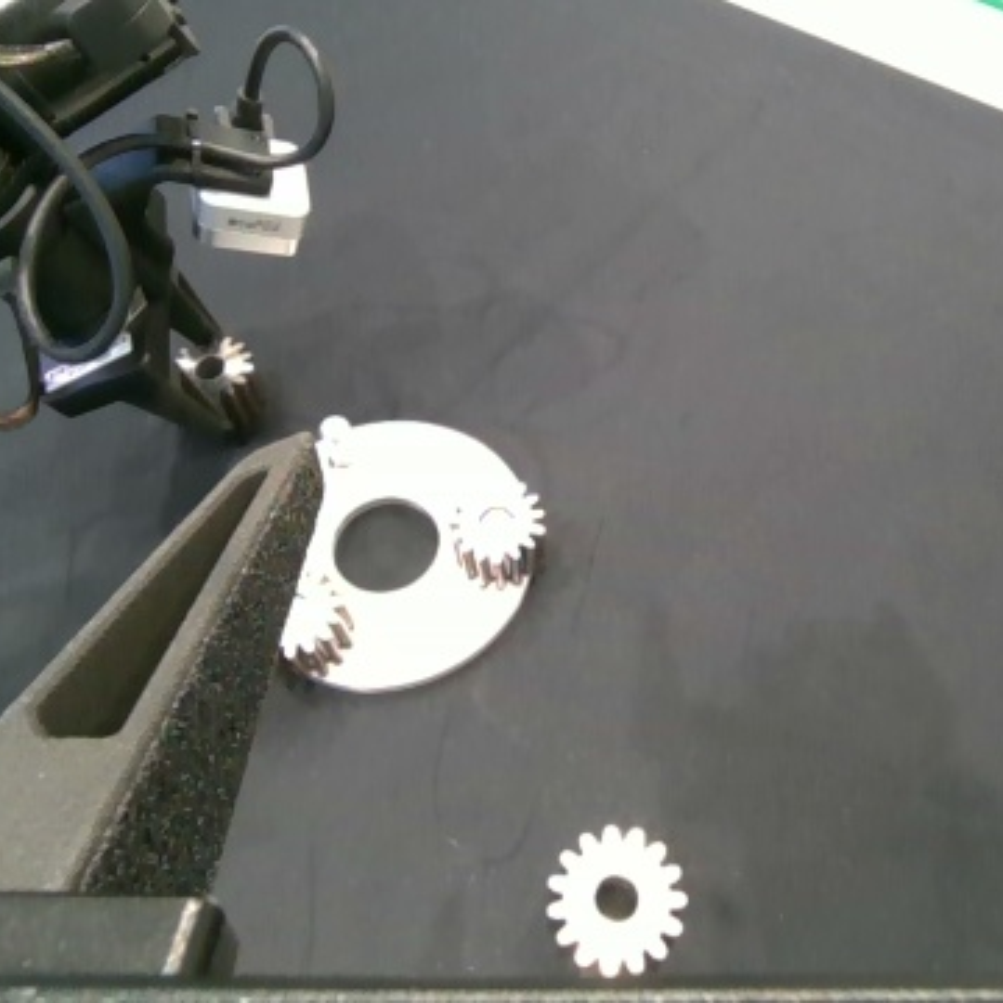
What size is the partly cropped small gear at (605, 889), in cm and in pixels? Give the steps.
Actual size ≈ 4.9 cm
Edges: (566, 851), (667, 951)
Apparent size = sqrt((667 - 566)^2 + (951 - 851)^2) = 142 px
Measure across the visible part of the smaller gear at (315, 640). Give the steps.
Actual size ≈ 3.8 cm
Edges: (305, 672), (334, 587)
Apparent size = sqrt((334 - 305)^2 + (672 - 587)^2) = 90 px
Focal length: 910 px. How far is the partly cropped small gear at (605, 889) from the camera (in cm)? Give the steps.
Distance from the camera = focal length * actual size / apparent size = 910 * 4.9 / 142 = 31.4 cm
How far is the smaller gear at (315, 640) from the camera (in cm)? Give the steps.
Distance from the camera = focal length * actual size / apparent size = 910 * 3.8 / 90 = 38.4 cm
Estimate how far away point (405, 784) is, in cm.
37.4
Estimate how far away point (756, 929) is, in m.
0.348
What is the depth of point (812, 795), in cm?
37.5
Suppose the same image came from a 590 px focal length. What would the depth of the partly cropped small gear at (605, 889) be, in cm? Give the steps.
Distance from the camera = focal length * actual size / apparent size = 590 * 4.9 / 142 = 20.4 cm
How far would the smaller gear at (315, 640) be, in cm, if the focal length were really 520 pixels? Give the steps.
Distance from the camera = focal length * actual size / apparent size = 520 * 3.8 / 90 = 22.0 cm
